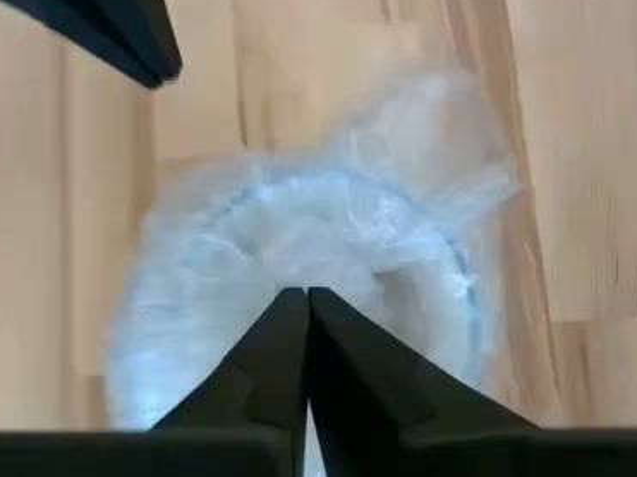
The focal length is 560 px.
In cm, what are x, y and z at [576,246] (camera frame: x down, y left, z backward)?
(0.3, -11.5, -26.4)

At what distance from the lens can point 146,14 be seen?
0.154 meters

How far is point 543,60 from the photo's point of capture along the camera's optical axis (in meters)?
0.272

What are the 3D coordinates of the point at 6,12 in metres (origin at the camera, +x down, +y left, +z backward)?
(-0.120, 0.166, -0.275)

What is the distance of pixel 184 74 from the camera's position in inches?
10.70

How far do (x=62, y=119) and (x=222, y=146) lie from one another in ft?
0.278

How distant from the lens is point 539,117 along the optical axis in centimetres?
27.0

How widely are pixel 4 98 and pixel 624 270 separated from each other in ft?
1.022

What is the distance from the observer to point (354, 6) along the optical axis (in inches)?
10.83

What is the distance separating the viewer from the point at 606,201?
266 mm

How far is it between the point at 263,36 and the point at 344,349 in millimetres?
229

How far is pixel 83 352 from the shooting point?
0.259 metres

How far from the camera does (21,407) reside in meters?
0.257

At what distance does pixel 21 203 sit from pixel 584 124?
0.275m
